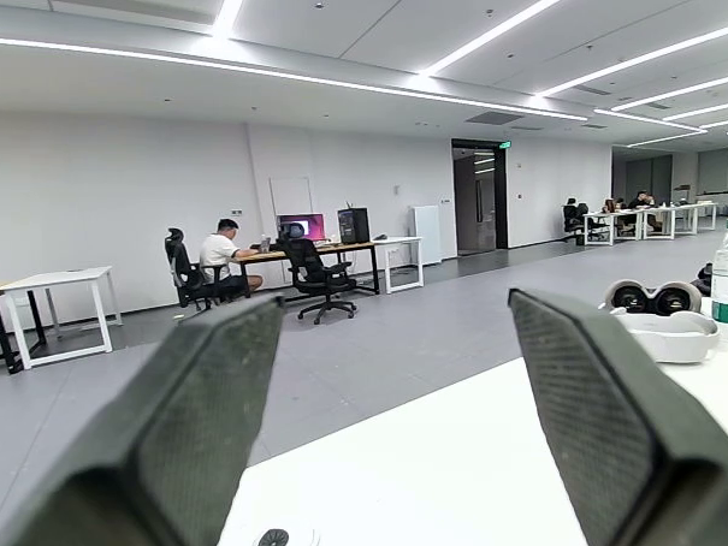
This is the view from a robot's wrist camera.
The camera is separated from point column 215, row 452 by 2.7 inches.
By my estimate, point column 264, row 380 is 3.4 inches from the camera.
Point column 595, row 385 appears at a camera distance of 2.4 inches.
The camera is separated from point column 595, row 534 by 2.4 inches.
A string stretched from point column 273, row 308 to point column 595, row 385 would measure 2.7 inches.
With point column 185, row 411 set to zero depth, point column 348, row 438 sits at 14.1 inches.
